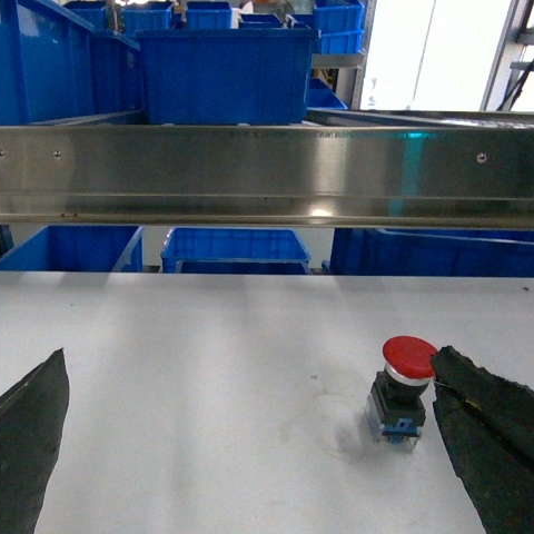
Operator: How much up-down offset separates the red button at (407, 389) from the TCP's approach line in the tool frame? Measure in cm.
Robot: 14.2 cm down.
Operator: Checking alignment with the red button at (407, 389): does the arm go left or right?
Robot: Right.
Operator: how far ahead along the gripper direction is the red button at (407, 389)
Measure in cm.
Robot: 14.1 cm.
